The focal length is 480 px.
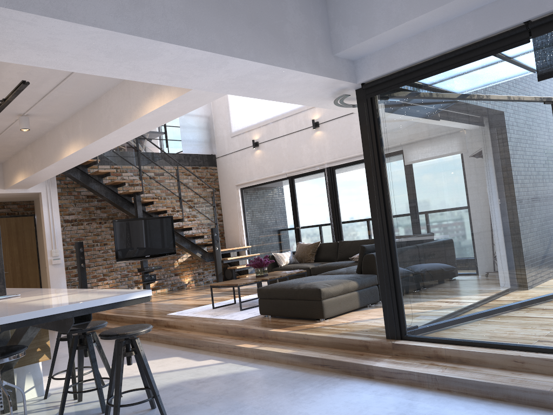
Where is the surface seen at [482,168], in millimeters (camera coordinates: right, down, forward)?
(1410, -318, 3277)

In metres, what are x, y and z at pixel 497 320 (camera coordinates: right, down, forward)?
(1.51, 0.72, 3.26)

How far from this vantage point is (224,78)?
3296 millimetres

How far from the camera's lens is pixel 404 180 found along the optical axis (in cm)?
372

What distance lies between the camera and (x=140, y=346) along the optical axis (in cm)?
324

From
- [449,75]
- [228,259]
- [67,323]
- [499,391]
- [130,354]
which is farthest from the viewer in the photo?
[228,259]

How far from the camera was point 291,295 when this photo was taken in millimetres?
5145

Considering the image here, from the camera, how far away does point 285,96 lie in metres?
3.92

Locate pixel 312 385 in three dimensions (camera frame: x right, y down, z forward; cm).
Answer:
(27, 127, 357)

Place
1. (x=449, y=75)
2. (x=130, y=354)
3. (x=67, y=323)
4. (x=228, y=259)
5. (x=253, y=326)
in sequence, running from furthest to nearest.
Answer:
(x=228, y=259) > (x=253, y=326) > (x=449, y=75) > (x=130, y=354) > (x=67, y=323)

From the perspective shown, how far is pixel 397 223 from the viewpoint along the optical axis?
12.4 feet

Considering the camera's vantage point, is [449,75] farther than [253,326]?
No

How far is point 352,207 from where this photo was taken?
28.2ft

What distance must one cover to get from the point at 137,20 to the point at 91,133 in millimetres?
3288

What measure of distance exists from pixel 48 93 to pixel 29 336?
2727mm

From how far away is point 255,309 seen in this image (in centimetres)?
619

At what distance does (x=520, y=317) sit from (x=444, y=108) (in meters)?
1.52

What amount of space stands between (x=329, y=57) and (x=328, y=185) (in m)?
5.38

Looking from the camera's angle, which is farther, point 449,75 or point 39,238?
point 39,238

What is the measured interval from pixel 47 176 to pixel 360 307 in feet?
16.8

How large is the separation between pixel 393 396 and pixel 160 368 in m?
2.39

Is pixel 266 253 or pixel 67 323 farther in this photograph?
pixel 266 253

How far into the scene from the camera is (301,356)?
4067 millimetres
